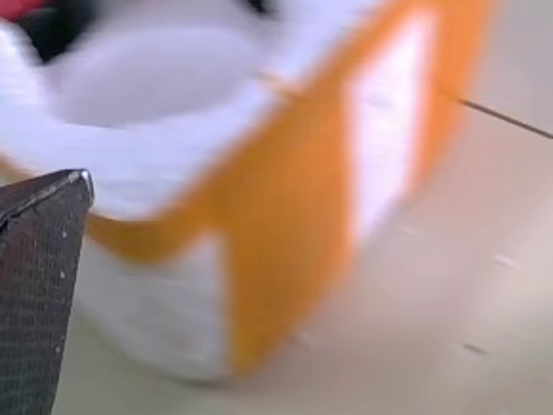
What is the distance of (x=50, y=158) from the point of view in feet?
0.442

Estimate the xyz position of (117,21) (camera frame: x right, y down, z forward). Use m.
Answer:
(-0.046, -0.054, 0.213)

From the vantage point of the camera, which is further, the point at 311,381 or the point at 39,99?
the point at 311,381

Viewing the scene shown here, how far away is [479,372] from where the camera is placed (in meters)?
0.201

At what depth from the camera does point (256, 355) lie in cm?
20.3

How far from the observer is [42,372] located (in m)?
0.081

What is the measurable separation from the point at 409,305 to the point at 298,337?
3.2 centimetres

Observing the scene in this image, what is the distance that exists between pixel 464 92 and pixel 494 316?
3.39 inches

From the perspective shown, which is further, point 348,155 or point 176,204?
point 348,155

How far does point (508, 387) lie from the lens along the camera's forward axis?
197 mm

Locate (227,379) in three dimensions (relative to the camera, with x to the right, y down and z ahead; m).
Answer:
(-0.013, 0.046, 0.204)

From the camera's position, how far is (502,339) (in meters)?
0.205

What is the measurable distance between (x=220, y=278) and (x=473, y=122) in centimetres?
12.6

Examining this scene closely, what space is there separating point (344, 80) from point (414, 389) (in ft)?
0.279

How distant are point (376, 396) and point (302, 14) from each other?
0.101 m

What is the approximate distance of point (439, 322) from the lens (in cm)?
21.0

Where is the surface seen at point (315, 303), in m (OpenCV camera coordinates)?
(0.011, 0.027, 0.216)

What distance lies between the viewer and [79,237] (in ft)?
0.312

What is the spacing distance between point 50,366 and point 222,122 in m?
0.066

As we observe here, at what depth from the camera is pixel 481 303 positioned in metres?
0.212

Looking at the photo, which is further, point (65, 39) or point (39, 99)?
point (65, 39)
